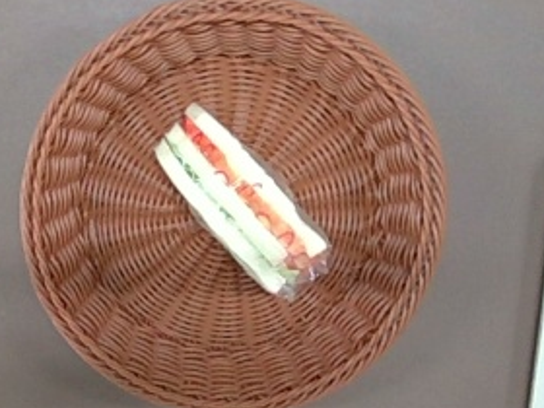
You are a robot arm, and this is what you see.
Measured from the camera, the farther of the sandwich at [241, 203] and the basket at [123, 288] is the basket.
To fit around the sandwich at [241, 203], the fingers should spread 2.0 inches.
